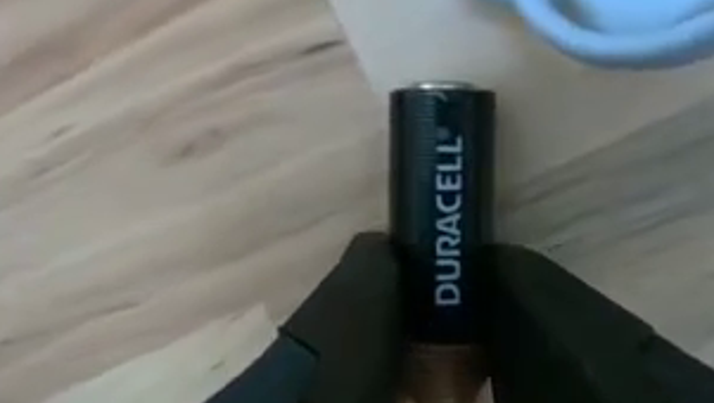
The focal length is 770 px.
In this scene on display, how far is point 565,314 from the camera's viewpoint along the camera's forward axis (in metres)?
0.08

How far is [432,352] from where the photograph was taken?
93mm

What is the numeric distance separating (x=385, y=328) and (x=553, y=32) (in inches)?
1.41

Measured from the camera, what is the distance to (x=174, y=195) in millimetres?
107

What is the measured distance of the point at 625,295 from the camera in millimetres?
98

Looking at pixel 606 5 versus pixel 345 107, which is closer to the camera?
pixel 606 5

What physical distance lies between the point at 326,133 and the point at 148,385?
0.05m

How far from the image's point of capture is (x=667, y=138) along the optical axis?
0.09 m

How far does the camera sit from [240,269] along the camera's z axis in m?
0.11

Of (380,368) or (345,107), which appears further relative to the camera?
(345,107)

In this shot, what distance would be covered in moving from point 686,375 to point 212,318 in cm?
6.5

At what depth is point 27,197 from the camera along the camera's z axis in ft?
0.37

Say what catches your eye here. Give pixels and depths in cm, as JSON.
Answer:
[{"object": "battery", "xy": [444, 247], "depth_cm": 9.0}]

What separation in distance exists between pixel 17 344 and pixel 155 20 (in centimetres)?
5.4

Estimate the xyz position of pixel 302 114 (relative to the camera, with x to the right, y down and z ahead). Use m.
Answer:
(-0.007, -0.012, 0.101)

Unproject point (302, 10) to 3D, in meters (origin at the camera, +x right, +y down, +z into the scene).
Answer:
(-0.007, -0.025, 0.098)

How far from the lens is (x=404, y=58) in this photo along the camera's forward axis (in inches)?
3.82
